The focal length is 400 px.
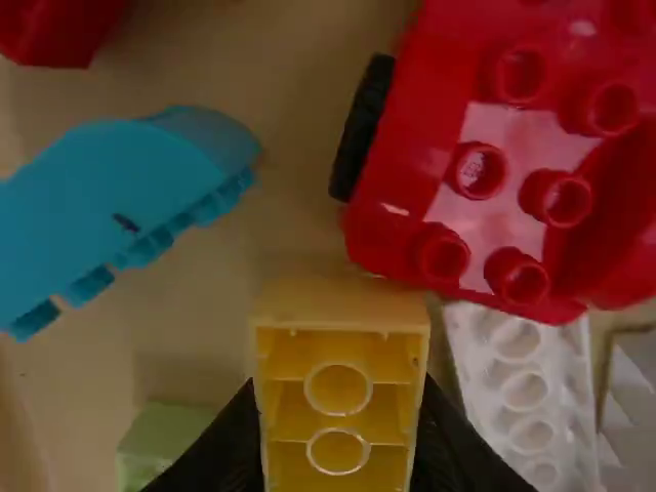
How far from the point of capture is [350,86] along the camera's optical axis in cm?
8.6

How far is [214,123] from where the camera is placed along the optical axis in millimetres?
78

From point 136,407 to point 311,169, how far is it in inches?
3.70

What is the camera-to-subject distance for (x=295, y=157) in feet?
0.303

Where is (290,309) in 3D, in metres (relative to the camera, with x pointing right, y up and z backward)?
(-0.009, -0.011, -0.076)

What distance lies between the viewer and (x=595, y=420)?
0.106 metres

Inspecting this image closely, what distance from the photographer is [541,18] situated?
0.204ft

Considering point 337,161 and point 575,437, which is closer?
point 337,161

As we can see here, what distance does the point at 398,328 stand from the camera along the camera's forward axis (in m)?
0.071

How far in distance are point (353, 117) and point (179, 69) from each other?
0.042 metres

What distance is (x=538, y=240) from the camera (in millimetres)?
77

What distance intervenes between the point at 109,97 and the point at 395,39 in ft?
0.209

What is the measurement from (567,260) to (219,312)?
0.085 metres

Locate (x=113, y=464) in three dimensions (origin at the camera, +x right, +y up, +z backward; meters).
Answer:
(-0.076, -0.073, -0.135)

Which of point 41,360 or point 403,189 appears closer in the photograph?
point 403,189

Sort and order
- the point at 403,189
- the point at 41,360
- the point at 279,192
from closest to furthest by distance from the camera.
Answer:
the point at 403,189 < the point at 279,192 < the point at 41,360

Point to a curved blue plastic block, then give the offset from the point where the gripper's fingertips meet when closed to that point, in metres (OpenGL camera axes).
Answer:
[104,210], offset (-0.040, 0.041, 0.027)

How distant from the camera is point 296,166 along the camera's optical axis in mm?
93
